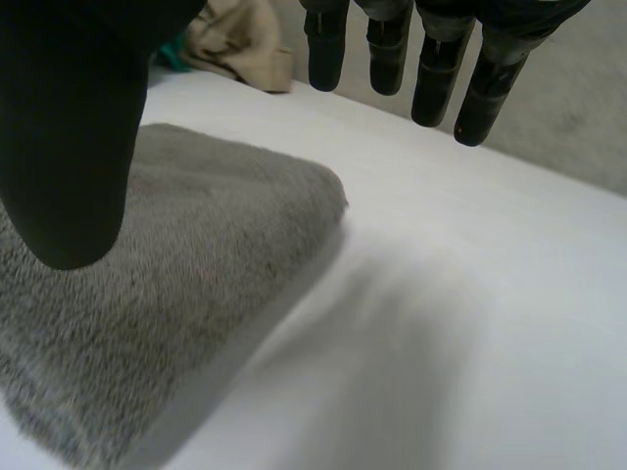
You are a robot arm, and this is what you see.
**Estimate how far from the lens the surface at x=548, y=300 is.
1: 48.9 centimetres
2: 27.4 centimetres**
2: 27.4 centimetres

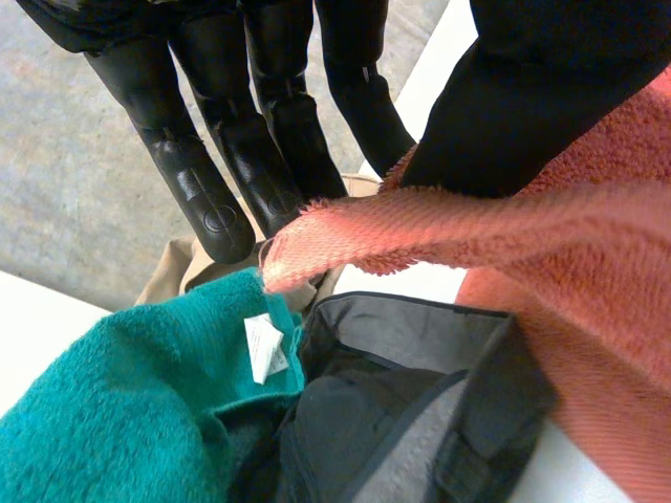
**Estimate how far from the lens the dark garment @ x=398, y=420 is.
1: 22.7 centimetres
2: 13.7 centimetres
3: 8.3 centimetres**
2: 13.7 centimetres

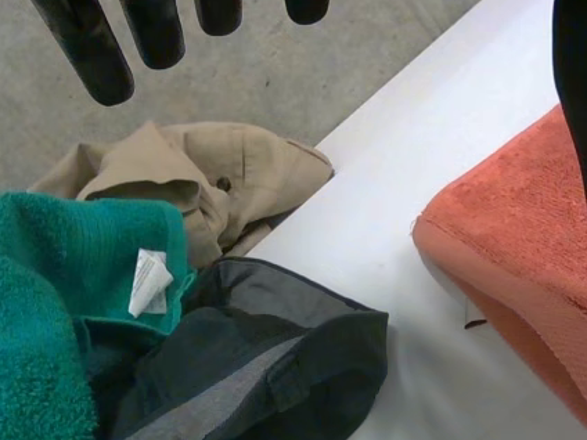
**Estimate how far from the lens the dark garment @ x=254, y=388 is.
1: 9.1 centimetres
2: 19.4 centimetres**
2: 19.4 centimetres

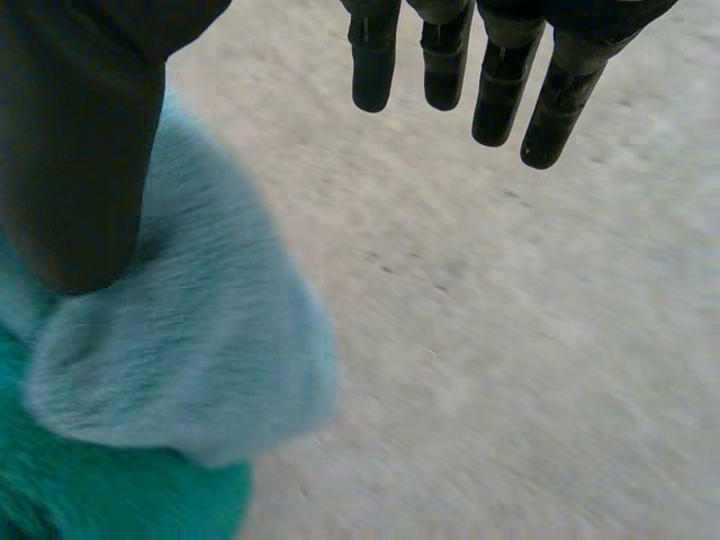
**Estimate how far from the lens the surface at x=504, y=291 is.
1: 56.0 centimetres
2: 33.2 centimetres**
1: 56.0 centimetres

